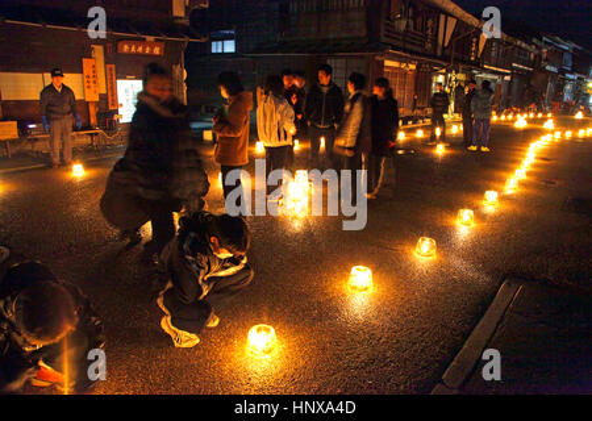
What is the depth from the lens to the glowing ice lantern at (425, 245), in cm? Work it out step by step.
Edges: (425, 236), (425, 257)
Physical size across the line of sight ≈ 26.6 cm
Apparent size = 257 - 236 = 21 px
Focal length ≈ 420 px
Depth = focal length · physical size / apparent size = 420 · 26.6 / 21 = 532.0 cm
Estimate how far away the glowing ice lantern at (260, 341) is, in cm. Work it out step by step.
Edges: (262, 323), (262, 355)
Physical size across the line of sight ≈ 25.4 cm
Apparent size = 355 - 323 = 32 px
Depth = focal length · physical size / apparent size = 420 · 25.4 / 32 = 333.4 cm
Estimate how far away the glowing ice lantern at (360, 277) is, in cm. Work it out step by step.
Edges: (360, 265), (360, 290)
Physical size across the line of sight ≈ 26.8 cm
Apparent size = 290 - 265 = 25 px
Depth = focal length · physical size / apparent size = 420 · 26.8 / 25 = 450.2 cm
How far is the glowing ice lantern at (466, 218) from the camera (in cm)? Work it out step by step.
Edges: (465, 208), (465, 225)
Physical size across the line of sight ≈ 27.3 cm
Apparent size = 225 - 208 = 17 px
Depth = focal length · physical size / apparent size = 420 · 27.3 / 17 = 674.5 cm
